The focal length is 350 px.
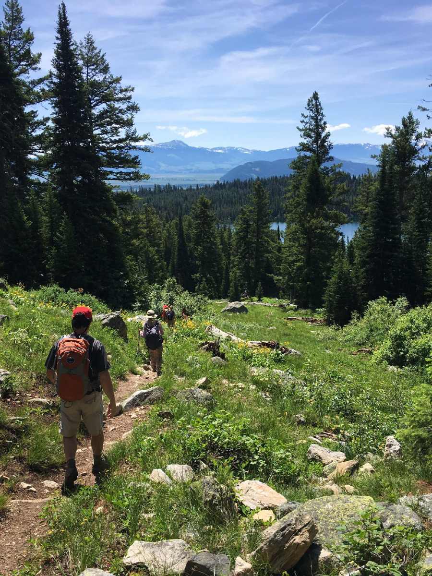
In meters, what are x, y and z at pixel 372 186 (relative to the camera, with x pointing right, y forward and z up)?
(17.83, 40.06, 11.53)

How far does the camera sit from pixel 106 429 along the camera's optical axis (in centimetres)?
715

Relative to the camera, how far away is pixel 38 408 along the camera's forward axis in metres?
6.52

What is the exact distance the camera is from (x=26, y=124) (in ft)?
83.4

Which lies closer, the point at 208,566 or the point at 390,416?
the point at 208,566

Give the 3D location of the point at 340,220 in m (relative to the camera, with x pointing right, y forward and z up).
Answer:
(12.82, 36.28, 6.97)

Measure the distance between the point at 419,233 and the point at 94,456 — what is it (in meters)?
42.3

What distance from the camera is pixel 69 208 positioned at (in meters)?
23.3

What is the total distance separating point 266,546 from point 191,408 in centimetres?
395

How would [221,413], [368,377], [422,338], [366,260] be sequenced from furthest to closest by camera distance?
1. [366,260]
2. [422,338]
3. [368,377]
4. [221,413]

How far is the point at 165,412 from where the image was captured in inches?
273

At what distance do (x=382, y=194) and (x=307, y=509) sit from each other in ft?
116

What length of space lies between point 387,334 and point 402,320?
3.95 ft

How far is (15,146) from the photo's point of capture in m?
24.7

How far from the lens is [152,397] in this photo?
8.10 meters

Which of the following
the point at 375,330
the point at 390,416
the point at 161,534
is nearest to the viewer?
the point at 161,534

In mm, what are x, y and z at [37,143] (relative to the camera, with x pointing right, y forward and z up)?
(-13543, 26594, 10962)

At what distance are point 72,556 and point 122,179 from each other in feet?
96.2

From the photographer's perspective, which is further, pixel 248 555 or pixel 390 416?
pixel 390 416

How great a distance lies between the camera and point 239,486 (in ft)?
15.3

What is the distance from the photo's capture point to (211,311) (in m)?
24.0

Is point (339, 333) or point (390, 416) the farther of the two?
point (339, 333)

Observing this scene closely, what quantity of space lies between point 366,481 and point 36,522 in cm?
445
